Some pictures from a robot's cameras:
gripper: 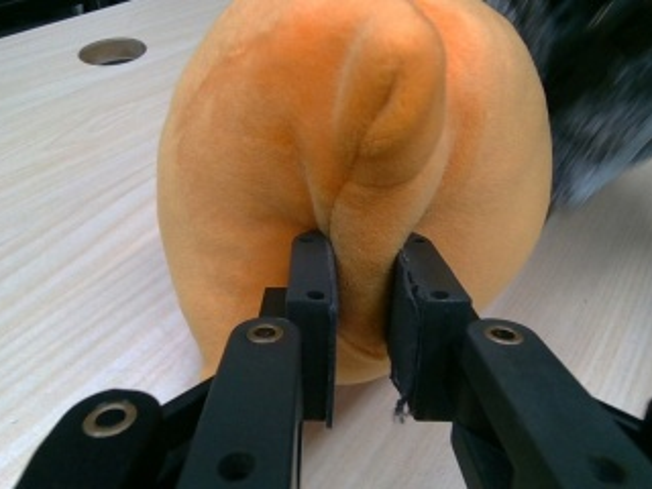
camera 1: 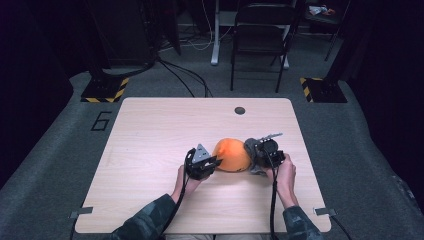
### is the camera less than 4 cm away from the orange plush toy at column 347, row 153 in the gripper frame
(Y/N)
N.

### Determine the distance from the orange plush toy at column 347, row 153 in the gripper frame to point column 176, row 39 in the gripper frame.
From the orange plush toy at column 347, row 153 in the gripper frame to point column 176, row 39 in the gripper frame it is 32.0 cm.

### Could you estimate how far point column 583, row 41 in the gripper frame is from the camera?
The camera is separated from point column 583, row 41 in the gripper frame by 15.7 cm.

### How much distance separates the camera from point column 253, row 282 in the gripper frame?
Point column 253, row 282 in the gripper frame has a depth from the camera of 10.7 cm.

